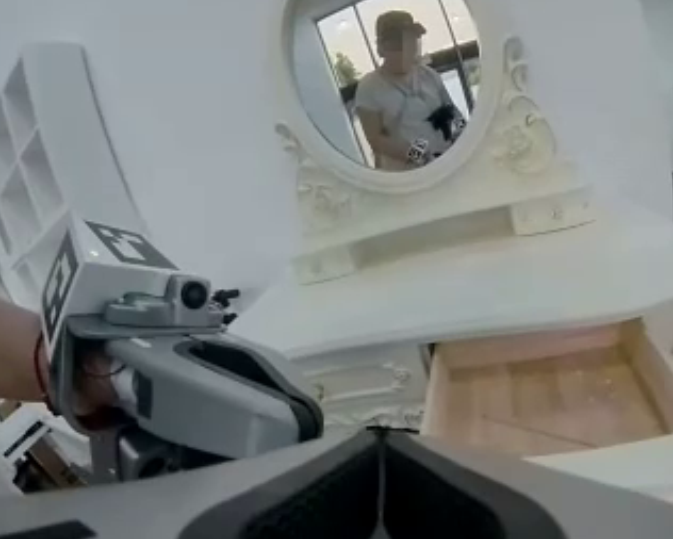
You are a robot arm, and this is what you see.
How far apart are the point at (503, 169) and the point at (484, 209) in real space, point to point (centimetres)?
Answer:
approx. 13.5 centimeters
In three-dimensional space, how far apart are the point at (239, 431) and the point at (654, 94) (centimetres)?
Answer:
approx. 96.9 centimeters
How far back from the lens is the point at (407, 461) (centimetres)?
Answer:
approx. 8.7 centimeters
Estimate the real-world distance between the point at (518, 152) and the point at (407, 461). Use centimetres.
Answer:
approx. 74.2 centimeters
